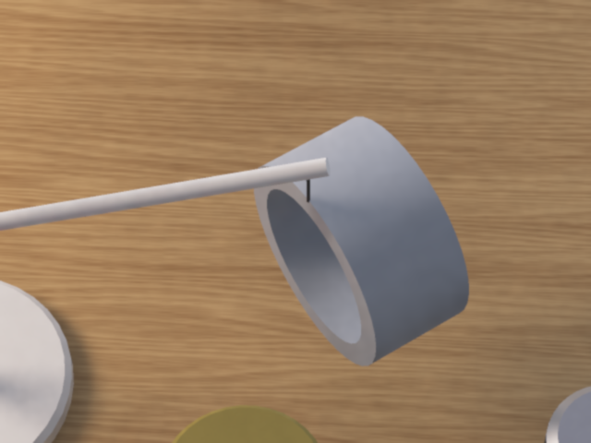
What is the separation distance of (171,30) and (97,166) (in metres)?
0.097

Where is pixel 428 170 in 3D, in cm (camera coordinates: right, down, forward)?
(7.0, -2.7, 95.4)

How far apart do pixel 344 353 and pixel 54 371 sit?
0.153 m

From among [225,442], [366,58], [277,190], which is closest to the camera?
[225,442]

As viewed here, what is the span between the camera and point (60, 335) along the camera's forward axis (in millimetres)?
889

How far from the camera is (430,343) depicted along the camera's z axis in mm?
899

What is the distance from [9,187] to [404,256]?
0.919ft

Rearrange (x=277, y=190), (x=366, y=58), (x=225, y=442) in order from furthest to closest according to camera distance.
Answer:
(x=366, y=58) > (x=277, y=190) > (x=225, y=442)

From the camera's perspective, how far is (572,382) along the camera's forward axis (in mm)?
886

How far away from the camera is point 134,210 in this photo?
94.2 cm

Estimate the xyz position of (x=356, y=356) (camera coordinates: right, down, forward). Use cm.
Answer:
(2.7, 5.9, 79.8)

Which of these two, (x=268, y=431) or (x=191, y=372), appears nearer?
(x=268, y=431)

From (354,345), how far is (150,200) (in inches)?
4.59

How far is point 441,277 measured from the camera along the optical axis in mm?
763

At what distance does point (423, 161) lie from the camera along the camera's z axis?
3.141ft

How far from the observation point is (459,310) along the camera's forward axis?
0.790m

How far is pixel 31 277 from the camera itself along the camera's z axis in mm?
922

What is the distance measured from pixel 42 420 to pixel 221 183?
190mm

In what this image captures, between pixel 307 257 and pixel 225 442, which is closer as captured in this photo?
pixel 225 442

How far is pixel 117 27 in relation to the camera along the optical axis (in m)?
1.008

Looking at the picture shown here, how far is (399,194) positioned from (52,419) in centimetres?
22.0

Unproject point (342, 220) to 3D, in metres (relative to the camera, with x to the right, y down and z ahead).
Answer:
(0.019, -0.001, 0.747)

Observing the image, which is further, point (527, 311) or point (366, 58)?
point (366, 58)
